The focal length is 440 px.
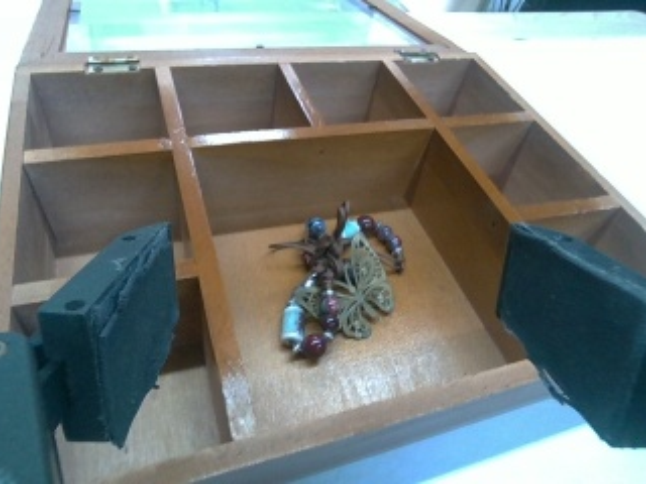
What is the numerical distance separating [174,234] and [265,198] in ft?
0.156

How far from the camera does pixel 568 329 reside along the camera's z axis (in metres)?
0.081

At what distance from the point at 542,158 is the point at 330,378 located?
0.164 m

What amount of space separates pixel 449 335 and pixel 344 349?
0.050m

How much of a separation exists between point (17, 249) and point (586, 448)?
0.228 m

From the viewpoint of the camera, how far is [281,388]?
0.568ft

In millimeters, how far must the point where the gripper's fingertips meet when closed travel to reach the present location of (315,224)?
108

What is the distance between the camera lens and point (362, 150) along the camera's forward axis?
214 millimetres

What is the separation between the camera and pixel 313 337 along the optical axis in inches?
7.06

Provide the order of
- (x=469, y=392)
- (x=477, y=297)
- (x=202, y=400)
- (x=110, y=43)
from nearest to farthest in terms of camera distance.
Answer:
(x=469, y=392), (x=202, y=400), (x=477, y=297), (x=110, y=43)

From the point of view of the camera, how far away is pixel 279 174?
207 millimetres

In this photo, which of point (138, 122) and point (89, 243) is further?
point (138, 122)

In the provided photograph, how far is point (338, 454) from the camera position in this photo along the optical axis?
0.137 m

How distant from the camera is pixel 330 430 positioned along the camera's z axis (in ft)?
0.390

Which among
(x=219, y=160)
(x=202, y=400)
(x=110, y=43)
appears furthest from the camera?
(x=110, y=43)

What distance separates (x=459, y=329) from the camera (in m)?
0.207

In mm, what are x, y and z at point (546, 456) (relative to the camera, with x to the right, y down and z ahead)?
(88, 85, 179)

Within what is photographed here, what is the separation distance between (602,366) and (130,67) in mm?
223

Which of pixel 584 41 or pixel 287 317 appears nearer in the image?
pixel 287 317

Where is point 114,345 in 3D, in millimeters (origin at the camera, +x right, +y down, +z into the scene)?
(-33, 16, 66)

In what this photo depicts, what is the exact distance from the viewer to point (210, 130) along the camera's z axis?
0.249 metres

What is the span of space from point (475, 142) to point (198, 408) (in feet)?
0.620

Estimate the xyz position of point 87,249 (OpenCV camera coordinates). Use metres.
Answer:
(-0.109, 0.003, 0.195)

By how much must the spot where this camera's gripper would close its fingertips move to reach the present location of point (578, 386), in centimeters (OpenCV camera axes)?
(4.2, 2.3, -3.3)

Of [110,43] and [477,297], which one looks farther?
[110,43]

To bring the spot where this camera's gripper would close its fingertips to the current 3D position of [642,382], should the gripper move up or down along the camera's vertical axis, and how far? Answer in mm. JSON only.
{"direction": "down", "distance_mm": 19}

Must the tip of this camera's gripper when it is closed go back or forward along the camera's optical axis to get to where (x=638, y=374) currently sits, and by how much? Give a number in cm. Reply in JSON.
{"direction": "back", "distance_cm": 4.4}
